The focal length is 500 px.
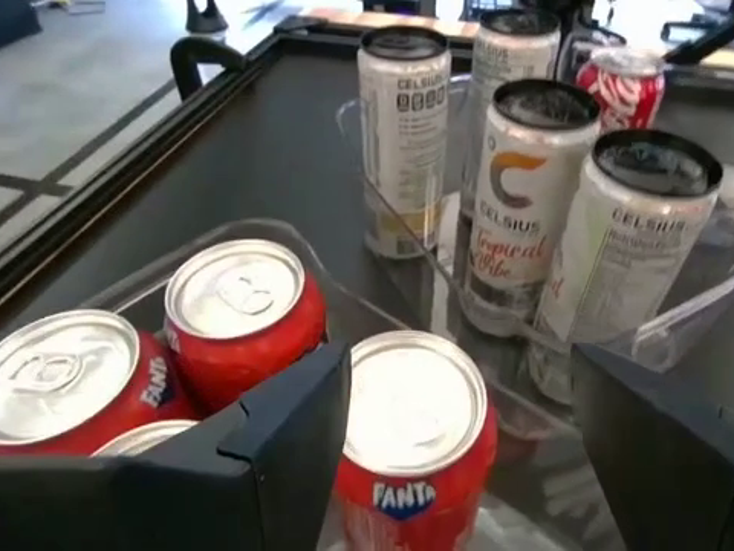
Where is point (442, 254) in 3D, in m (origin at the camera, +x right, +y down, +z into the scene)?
(0.060, -0.016, 0.387)

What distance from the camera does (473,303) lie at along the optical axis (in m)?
0.323

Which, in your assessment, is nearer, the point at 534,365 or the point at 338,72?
the point at 534,365

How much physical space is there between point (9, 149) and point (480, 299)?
2715 millimetres

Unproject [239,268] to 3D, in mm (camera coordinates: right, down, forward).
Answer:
(-53, -3, 214)

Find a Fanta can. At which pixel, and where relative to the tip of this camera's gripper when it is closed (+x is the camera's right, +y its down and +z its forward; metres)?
[413, 436], offset (-0.006, 0.031, 0.047)

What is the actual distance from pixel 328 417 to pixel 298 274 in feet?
0.416

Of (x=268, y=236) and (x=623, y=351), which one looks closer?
(x=623, y=351)

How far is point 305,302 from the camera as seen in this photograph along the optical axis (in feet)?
0.671

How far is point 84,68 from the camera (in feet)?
9.910

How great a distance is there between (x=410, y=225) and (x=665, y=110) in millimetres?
413

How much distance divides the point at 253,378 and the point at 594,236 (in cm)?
15.5

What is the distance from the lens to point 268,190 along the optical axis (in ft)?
1.569

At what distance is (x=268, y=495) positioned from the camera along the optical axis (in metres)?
0.065

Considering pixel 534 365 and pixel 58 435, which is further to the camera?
pixel 534 365

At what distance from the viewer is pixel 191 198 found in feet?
1.557

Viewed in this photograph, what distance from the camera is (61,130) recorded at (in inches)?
98.33

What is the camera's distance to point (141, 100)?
2710 mm
